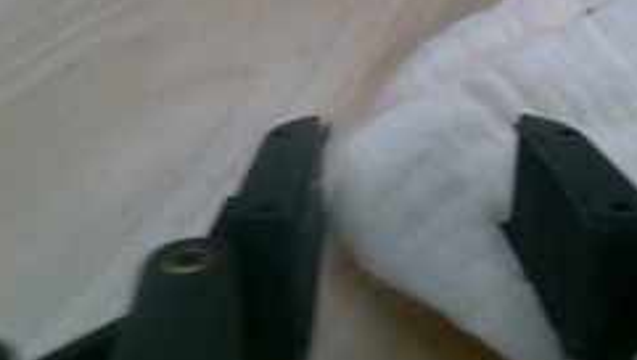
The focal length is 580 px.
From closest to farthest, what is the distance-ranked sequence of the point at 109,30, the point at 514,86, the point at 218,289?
the point at 218,289, the point at 514,86, the point at 109,30

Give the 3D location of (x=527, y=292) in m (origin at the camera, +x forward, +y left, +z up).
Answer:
(0.086, -0.032, -0.017)

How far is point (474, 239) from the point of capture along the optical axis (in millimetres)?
92

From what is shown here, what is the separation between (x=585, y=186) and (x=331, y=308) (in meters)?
0.055

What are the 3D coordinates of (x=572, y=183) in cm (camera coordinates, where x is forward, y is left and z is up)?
(7.2, -3.3, -0.1)

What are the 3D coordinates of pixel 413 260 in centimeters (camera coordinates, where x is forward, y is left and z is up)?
(9.2, -1.5, -1.3)

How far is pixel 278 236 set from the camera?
0.072 metres

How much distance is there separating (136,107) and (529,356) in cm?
8.7

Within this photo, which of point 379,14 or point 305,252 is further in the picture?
point 379,14

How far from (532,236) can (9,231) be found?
3.49 inches

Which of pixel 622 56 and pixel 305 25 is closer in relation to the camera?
pixel 622 56

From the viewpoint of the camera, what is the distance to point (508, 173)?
0.309 ft

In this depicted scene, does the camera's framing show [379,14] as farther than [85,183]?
Yes

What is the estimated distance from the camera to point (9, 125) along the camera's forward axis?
11.4cm

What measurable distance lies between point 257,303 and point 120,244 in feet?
0.148

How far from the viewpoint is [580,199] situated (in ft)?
0.229

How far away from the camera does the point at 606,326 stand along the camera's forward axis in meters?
0.070

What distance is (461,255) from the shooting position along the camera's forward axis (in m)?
0.091

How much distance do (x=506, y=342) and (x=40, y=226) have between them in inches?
3.23

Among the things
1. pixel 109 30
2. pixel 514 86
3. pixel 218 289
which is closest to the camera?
pixel 218 289

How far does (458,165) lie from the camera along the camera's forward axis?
0.094m

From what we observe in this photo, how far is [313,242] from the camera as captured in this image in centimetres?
8.5
